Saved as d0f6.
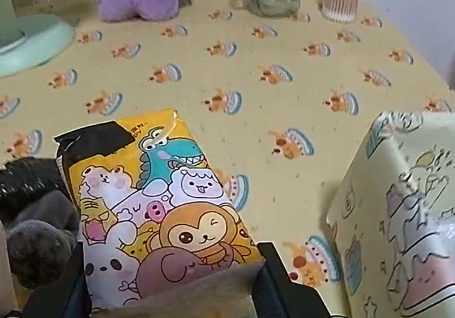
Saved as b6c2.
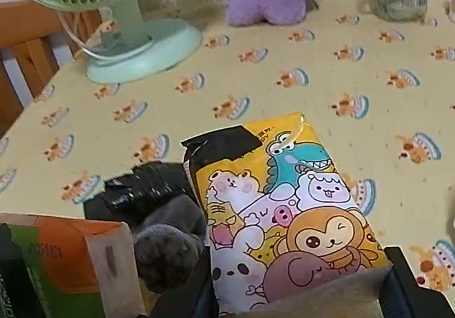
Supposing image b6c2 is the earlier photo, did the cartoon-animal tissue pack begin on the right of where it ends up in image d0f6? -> Yes.
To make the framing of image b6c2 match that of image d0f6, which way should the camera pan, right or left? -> Right.
